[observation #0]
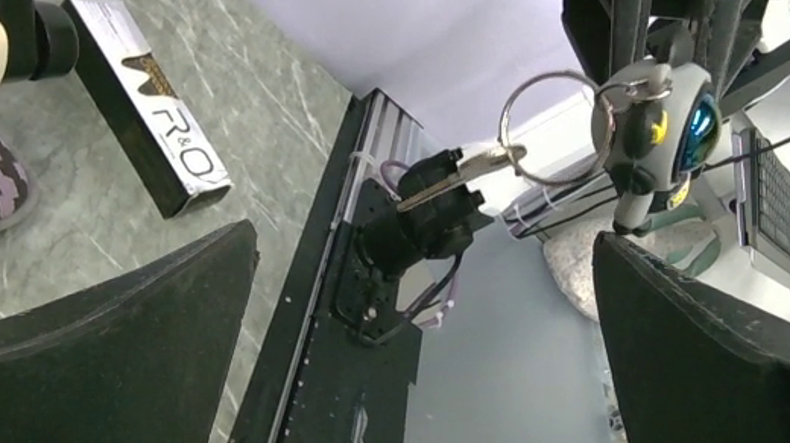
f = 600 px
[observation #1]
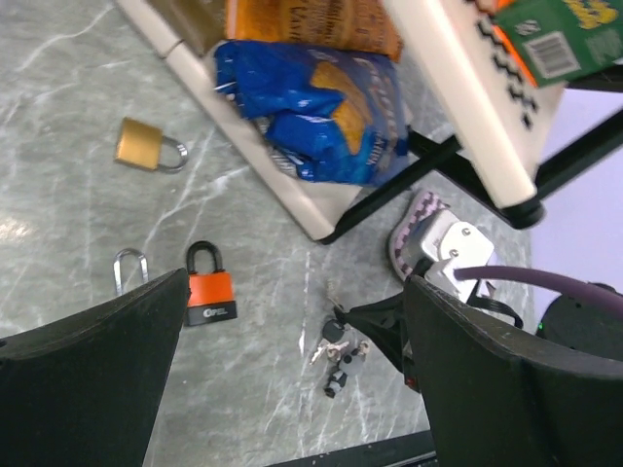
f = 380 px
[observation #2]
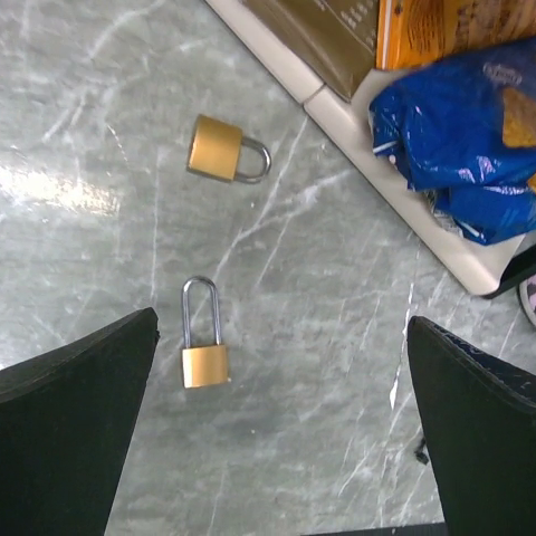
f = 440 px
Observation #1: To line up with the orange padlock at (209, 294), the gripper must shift left.
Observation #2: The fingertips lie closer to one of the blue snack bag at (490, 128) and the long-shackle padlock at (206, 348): the long-shackle padlock.
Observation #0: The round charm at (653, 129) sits 0.07m from the gripper's fingertips.
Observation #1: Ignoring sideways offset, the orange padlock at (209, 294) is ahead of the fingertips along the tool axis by 0.09m.
